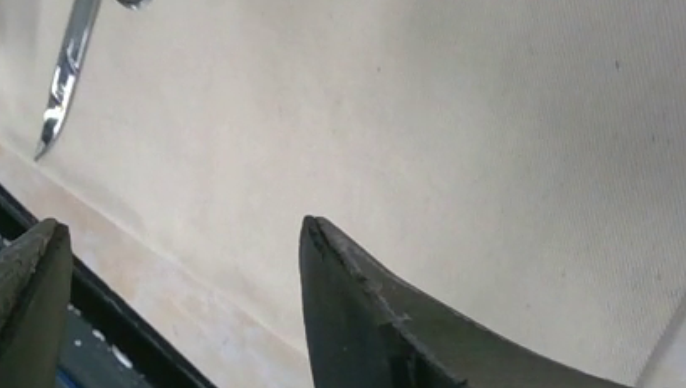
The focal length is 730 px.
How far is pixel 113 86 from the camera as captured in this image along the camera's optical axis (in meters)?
0.265

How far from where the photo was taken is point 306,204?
0.774 feet

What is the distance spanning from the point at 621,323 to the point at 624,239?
24mm

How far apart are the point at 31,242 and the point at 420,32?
0.360 feet

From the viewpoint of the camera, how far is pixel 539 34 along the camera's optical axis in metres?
0.170

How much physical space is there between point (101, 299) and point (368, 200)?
0.637ft

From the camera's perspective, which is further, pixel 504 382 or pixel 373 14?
pixel 373 14

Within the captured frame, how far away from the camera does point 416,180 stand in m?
0.207

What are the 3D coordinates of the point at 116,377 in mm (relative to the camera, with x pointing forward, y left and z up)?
(375, 119, -96)

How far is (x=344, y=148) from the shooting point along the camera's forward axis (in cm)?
21.6

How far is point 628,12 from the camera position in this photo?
0.159 m

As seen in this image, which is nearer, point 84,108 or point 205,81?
point 205,81

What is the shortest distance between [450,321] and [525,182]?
0.098 m

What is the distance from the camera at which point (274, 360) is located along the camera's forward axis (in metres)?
0.288

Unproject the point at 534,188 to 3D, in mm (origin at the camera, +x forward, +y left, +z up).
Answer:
(189, -45, 2)

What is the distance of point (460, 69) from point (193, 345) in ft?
0.624

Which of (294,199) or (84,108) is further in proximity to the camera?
(84,108)

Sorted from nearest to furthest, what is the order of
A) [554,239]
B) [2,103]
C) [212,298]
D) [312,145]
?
[554,239] < [312,145] < [212,298] < [2,103]

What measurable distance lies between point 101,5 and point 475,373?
0.214 meters

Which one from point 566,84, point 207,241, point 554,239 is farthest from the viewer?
point 207,241

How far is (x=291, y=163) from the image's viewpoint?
0.231 m

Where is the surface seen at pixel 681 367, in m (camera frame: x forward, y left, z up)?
(0.191, -0.078, -0.040)

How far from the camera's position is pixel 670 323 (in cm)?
18.7
